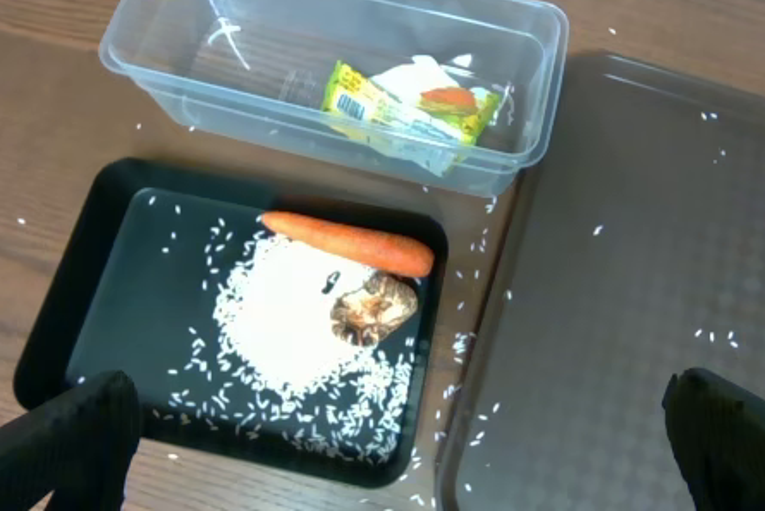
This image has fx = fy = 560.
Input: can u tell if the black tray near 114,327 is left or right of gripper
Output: left
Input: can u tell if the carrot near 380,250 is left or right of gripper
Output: left
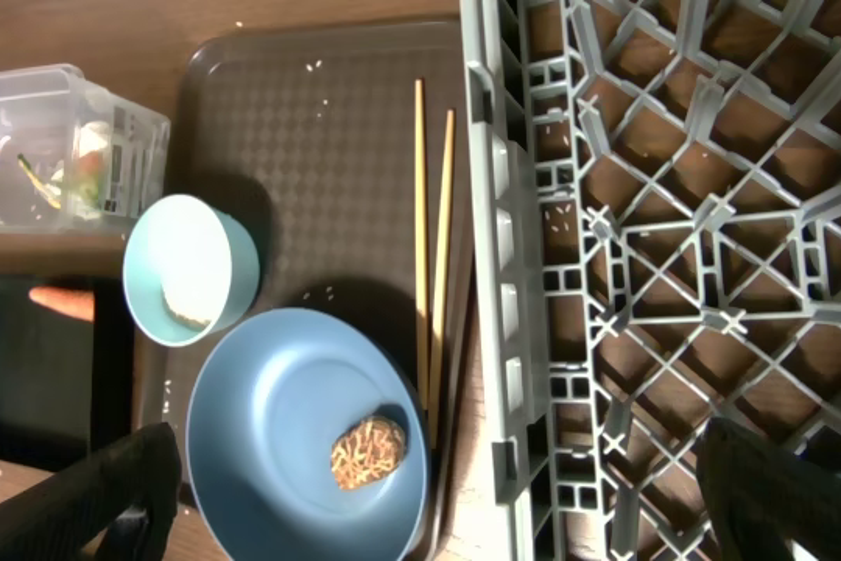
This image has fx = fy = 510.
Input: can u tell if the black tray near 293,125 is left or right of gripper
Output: left
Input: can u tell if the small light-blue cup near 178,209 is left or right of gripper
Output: left
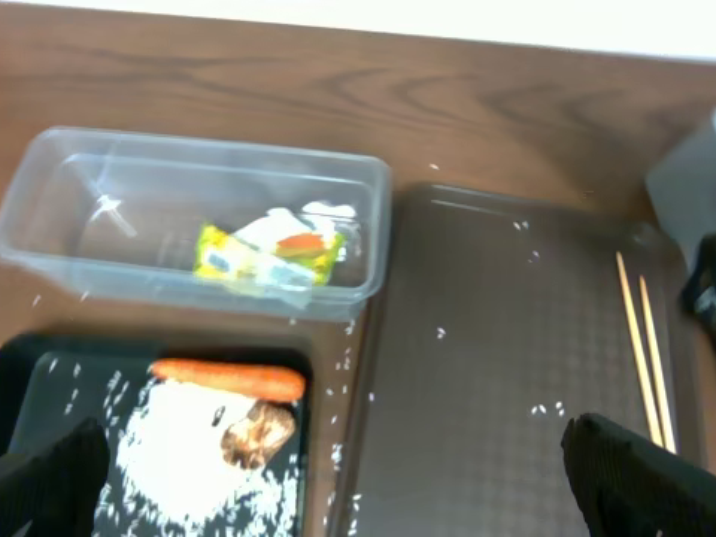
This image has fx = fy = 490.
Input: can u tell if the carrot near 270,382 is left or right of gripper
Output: left
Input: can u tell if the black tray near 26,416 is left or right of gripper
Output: left
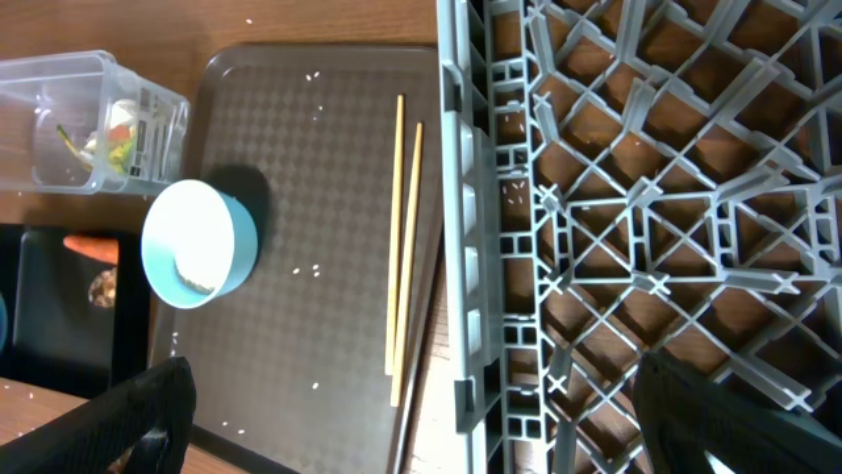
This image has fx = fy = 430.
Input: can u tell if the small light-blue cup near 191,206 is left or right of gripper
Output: left
